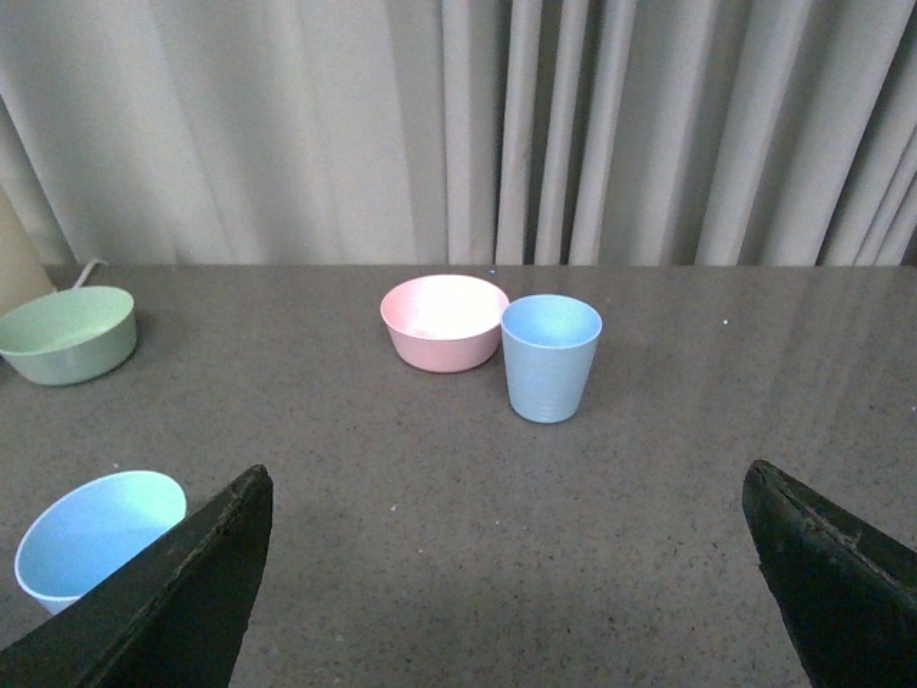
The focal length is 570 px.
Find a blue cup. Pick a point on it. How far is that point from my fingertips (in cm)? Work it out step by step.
Where the fingertips would meet: at (503, 479), depth ≈ 10.0 cm
Blue cup: at (552, 330), depth ≈ 47.7 cm
Ahead = object depth - fingertip depth = 47.7 - 10.0 = 37.7 cm
Right of the fingertips ≈ 7.0 cm
Down from the fingertips ≈ -4.0 cm
Total distance = sqrt(ahead^2 + right^2 + down^2) = sqrt(37.7^2 + 7.0^2 + (-4.0)^2) = 38.6 cm
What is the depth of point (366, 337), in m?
0.58
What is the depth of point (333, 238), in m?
0.72
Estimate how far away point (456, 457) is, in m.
0.43
